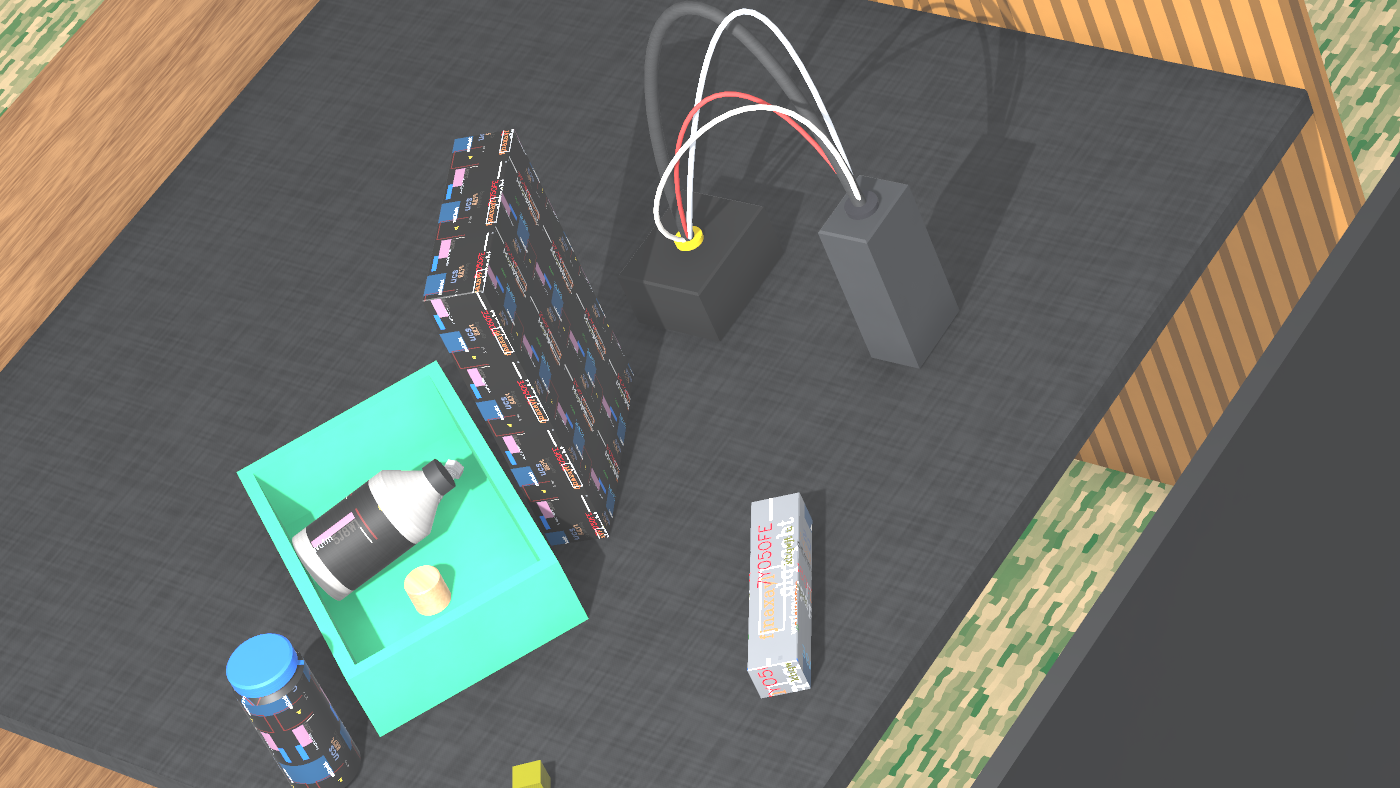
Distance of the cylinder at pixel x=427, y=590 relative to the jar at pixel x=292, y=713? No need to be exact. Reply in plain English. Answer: It comes to 0.2 metres.
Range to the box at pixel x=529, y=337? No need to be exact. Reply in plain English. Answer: Depth: 3.6 metres.
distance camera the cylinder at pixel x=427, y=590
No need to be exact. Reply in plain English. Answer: It's about 3.7 metres away.
